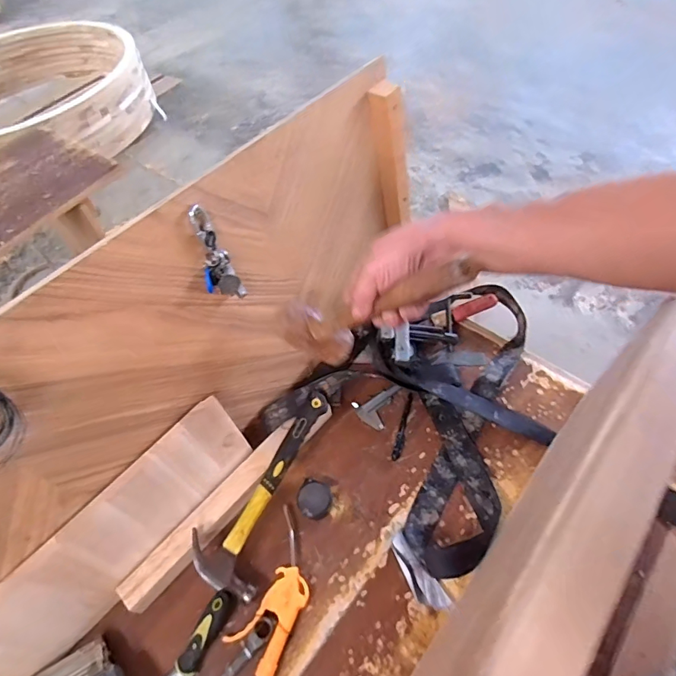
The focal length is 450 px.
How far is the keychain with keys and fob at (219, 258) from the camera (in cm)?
54.8
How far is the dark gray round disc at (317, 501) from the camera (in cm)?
74.4
